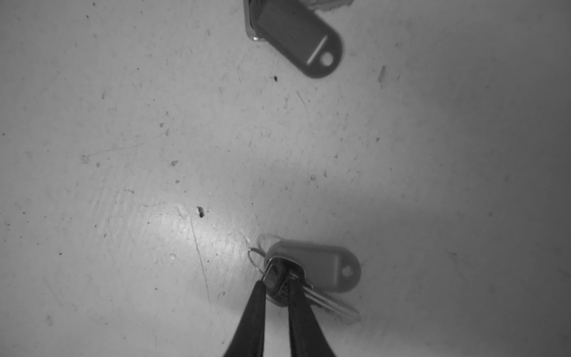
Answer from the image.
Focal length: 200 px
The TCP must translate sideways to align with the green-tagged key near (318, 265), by 0.024 m right.
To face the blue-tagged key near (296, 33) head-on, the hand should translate 0.012 m right and 0.102 m up.
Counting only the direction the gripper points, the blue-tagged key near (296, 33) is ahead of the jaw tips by 0.048 m.
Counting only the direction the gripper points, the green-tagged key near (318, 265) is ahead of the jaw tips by 0.010 m.
